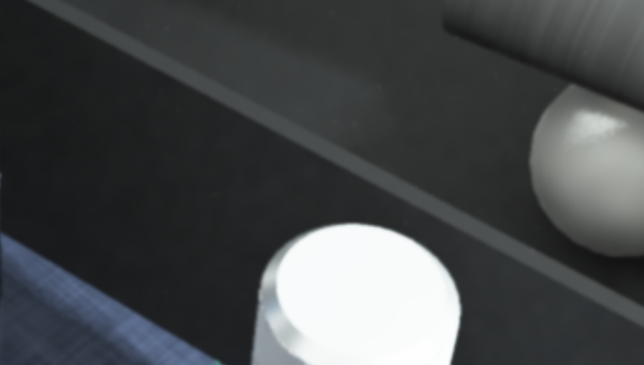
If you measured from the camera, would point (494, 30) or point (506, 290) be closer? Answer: Point (506, 290).
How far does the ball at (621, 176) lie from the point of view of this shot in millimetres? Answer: 673 millimeters.
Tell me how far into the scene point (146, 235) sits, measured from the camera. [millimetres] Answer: 649 millimeters.
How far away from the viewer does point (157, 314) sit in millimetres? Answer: 674 millimeters.
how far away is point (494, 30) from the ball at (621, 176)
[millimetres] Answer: 68 millimeters.
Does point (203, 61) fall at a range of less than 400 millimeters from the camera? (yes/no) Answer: No.
